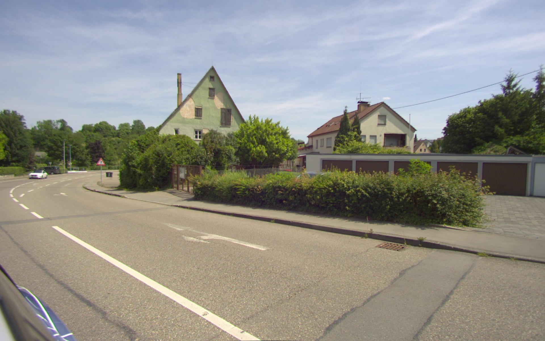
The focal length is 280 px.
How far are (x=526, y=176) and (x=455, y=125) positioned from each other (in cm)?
900

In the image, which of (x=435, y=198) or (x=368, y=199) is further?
(x=368, y=199)

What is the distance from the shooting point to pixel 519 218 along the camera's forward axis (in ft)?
34.7

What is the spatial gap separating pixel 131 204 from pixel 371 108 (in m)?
31.9

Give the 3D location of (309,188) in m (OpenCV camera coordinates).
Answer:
(1.34, 0.59, 9.27)

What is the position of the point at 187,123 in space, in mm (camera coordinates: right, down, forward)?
(-8774, -4828, 30765)

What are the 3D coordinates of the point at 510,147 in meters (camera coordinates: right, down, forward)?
(16.98, -1.54, 19.89)

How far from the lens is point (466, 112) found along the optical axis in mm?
25233

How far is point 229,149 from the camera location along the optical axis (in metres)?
23.2

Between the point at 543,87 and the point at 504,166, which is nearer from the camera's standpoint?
the point at 504,166

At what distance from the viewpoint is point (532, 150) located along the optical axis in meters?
21.2

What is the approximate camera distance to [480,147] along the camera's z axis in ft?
74.2

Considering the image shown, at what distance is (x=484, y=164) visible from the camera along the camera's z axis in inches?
726

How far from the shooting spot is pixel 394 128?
3653 centimetres

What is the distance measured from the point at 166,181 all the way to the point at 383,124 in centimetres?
2783

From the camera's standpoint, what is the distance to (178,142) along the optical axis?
21.0 m

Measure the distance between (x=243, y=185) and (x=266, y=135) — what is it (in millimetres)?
14689

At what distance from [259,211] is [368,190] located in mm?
3747

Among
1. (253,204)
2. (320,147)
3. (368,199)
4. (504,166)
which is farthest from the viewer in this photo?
(320,147)

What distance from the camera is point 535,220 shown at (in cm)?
1023

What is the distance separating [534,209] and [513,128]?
45.8 feet

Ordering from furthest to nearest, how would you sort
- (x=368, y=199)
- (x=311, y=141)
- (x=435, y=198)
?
1. (x=311, y=141)
2. (x=368, y=199)
3. (x=435, y=198)

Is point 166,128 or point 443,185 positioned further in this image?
point 166,128
